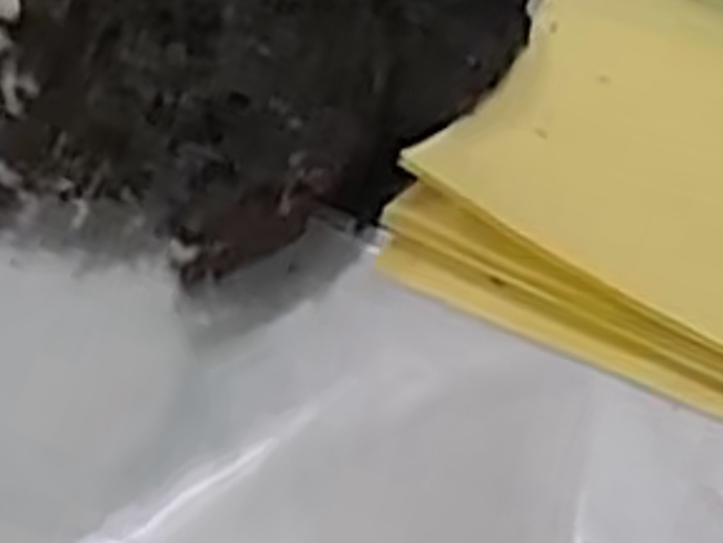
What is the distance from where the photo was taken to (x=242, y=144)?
57.4 cm

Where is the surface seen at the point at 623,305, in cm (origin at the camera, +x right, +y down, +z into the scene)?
(8.9, 1.1, 53.7)

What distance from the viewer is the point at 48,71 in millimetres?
591

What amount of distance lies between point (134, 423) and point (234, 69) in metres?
0.141

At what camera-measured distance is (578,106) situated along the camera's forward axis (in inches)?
24.19

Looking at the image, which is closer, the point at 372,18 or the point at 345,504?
the point at 345,504

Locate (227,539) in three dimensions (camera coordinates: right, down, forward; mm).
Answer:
(-44, 88, 522)

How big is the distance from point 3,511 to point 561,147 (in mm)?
244

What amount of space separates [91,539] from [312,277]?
4.82 inches

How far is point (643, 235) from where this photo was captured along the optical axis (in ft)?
1.892

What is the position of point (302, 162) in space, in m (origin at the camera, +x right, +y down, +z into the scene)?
(-0.021, -0.040, 0.566)

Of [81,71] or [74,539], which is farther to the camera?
[81,71]

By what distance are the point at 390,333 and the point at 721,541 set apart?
0.133 meters

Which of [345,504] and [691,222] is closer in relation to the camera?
[345,504]

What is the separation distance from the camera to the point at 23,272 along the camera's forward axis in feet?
1.898

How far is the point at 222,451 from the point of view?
1.776ft

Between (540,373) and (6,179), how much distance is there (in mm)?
210

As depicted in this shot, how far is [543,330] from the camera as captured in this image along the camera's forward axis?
1.799 feet

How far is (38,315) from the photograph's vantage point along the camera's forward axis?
568 mm

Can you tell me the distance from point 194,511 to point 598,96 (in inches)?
9.10

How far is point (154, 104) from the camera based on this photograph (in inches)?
23.11
